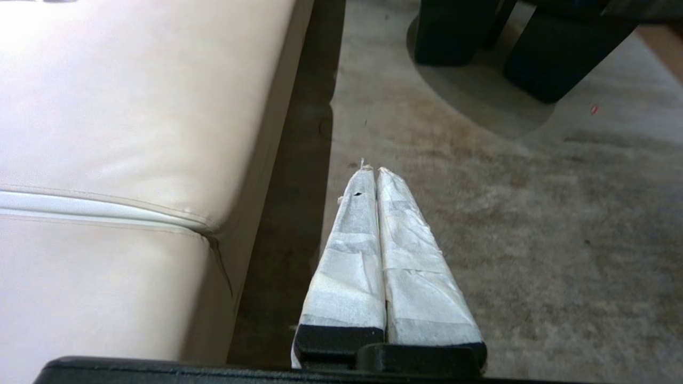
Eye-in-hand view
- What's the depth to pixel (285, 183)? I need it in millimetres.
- 927mm.
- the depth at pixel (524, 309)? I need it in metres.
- 0.804m.
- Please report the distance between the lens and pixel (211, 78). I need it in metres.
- 0.485m.
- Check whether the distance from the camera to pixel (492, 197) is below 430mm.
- No.
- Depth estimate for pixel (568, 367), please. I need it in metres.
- 0.739m.
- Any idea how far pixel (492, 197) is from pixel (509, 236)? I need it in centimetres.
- 12.7cm.
